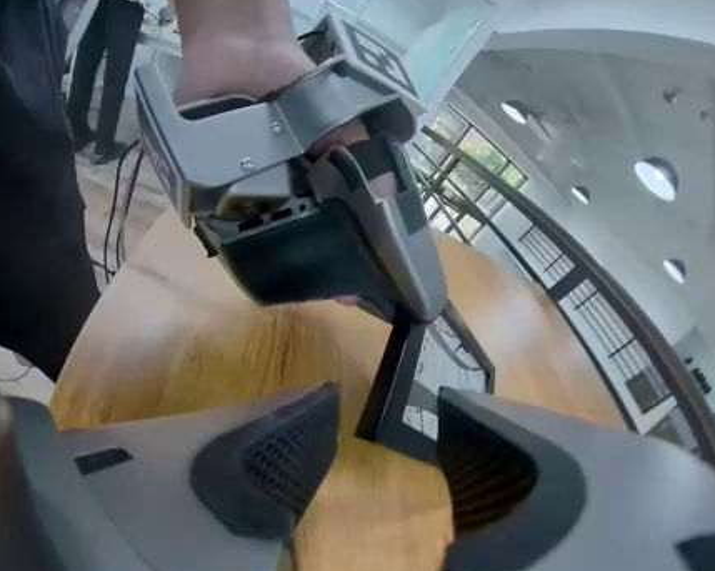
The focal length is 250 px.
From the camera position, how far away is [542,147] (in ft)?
12.396

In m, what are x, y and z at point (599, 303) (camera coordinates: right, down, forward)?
(5.064, 0.496, 3.936)

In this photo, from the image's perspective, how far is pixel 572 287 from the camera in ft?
2.561

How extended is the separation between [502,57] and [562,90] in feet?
3.771

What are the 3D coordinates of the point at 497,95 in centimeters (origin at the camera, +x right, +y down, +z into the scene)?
(245.3, -340.9, 335.7)

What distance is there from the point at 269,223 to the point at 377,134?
0.077 metres

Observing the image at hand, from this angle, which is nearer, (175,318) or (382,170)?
(382,170)

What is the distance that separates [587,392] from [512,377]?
33.1cm

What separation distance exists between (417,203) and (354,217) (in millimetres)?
35

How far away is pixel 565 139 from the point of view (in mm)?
3333

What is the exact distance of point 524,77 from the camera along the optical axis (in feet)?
9.235

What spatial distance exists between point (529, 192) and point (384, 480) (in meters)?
6.623

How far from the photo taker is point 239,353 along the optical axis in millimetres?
173

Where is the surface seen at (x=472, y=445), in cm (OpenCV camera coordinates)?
(3.2, 4.7, 6.2)

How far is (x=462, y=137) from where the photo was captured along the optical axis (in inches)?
176.08

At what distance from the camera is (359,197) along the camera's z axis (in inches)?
4.91

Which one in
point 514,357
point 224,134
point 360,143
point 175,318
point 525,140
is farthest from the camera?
point 525,140

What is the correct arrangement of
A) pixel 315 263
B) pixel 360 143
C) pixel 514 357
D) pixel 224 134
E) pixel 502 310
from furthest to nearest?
1. pixel 502 310
2. pixel 514 357
3. pixel 315 263
4. pixel 360 143
5. pixel 224 134

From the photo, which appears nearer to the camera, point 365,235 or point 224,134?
point 224,134

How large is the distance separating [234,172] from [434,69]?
2.769m

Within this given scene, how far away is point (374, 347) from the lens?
23.5 cm

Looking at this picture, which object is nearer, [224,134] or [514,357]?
[224,134]

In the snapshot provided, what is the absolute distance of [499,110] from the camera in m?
3.594
